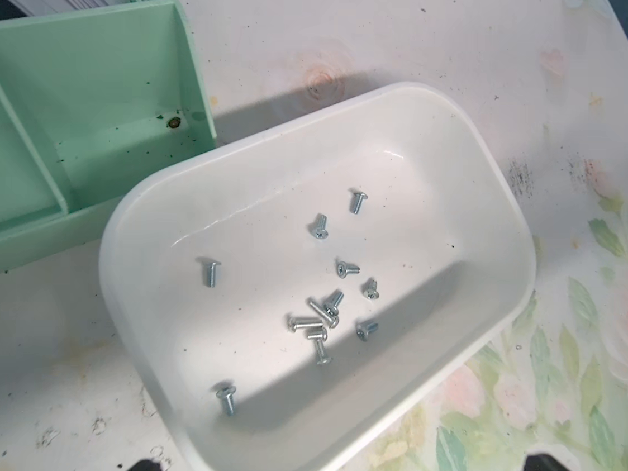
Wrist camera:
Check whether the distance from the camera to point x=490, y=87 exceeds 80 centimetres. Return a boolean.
False
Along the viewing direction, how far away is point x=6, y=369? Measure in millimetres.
213
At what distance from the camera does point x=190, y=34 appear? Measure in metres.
0.194
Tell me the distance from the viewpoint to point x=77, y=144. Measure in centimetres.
24.4
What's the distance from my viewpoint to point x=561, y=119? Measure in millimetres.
386
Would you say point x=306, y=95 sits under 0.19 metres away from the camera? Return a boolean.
False
